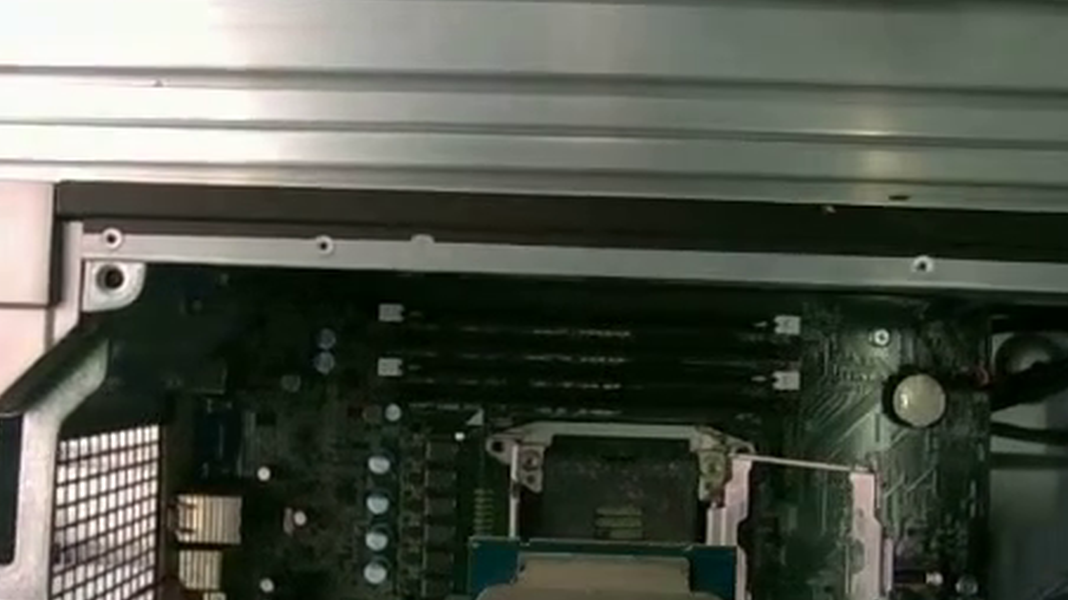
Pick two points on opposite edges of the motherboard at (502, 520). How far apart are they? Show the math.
Real span: about 30.1 cm
Opposite edges: (174, 514), (982, 531)
Span in the image = sqrt((982 - 174)^2 + (531 - 514)^2) = 808 px
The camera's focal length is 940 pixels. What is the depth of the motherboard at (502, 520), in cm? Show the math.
Depth = focal length * real span / span in the image = 940 * 30.1 / 808 = 35.0 cm
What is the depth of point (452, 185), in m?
0.389
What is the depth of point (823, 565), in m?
0.358
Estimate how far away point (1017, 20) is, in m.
0.391
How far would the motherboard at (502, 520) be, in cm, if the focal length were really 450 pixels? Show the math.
Depth = focal length * real span / span in the image = 450 * 30.1 / 808 = 16.8 cm
